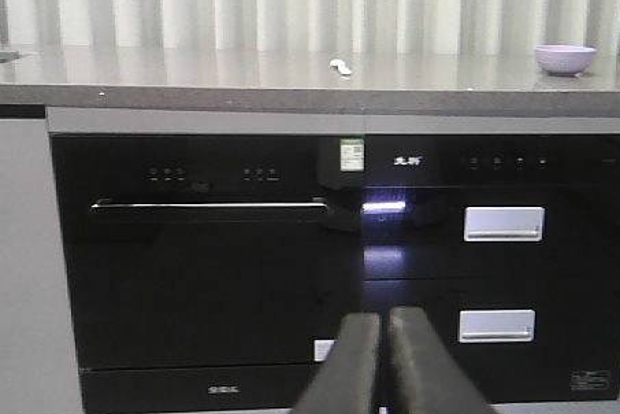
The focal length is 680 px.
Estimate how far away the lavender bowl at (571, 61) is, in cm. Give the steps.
Physical size: about 11.5 cm
Endpoints: (537, 61), (591, 61)
Size in the image = 591 - 537 = 54 px
Distance from the camera = focal length * physical size / size in the image = 680 * 11.5 / 54 = 144.8 cm
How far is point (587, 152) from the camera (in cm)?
137.5
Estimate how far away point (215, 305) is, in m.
1.401
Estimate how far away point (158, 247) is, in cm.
134.5
